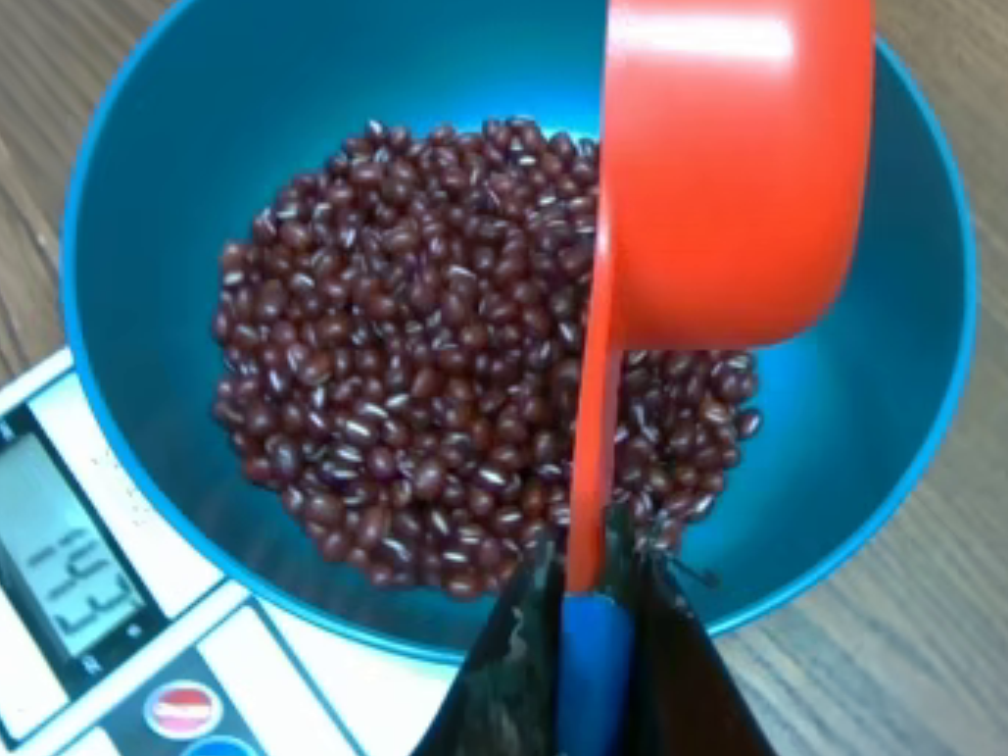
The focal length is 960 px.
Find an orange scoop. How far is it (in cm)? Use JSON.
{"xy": [736, 66], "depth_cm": 9.9}
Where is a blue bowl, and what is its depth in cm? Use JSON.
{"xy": [404, 13], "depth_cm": 23.0}
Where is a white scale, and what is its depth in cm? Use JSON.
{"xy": [130, 680], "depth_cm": 20.6}
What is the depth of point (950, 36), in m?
0.360
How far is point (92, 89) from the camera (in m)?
0.297
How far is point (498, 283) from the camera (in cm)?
22.1
